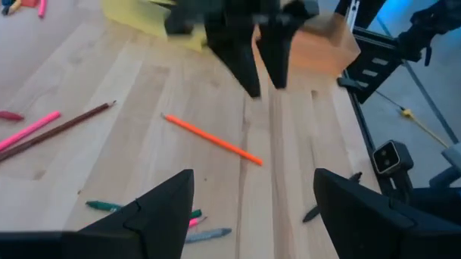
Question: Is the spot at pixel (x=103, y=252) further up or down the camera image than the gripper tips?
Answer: down

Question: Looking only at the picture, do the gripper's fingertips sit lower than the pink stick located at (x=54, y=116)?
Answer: yes

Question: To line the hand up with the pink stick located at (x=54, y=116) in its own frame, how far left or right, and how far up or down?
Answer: left: 25.3 centimeters, down: 2.8 centimeters

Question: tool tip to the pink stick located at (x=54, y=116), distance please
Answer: 33.7 centimeters

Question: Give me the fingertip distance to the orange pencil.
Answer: 28.8 centimeters

